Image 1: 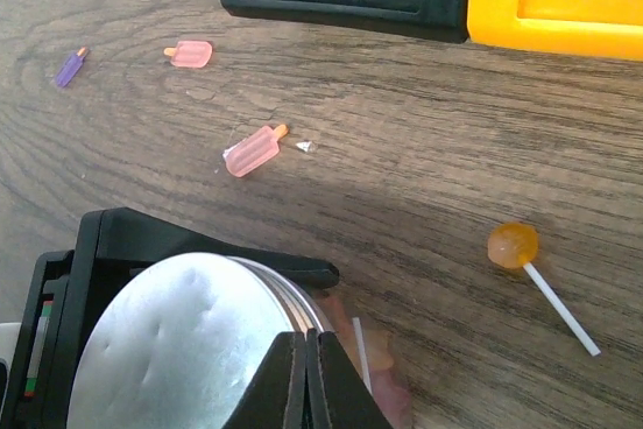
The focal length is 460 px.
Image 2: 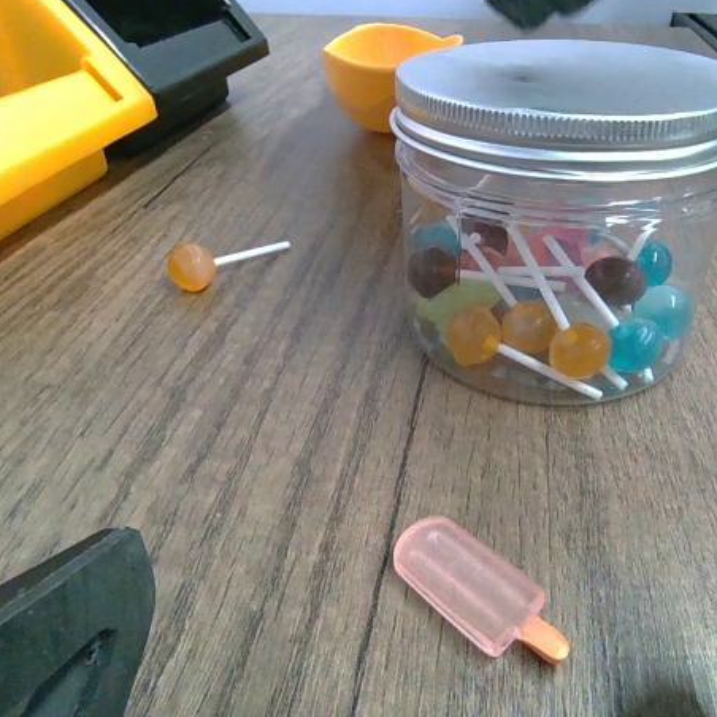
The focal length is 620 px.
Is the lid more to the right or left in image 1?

Left

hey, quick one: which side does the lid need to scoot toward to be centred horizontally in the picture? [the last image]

Left

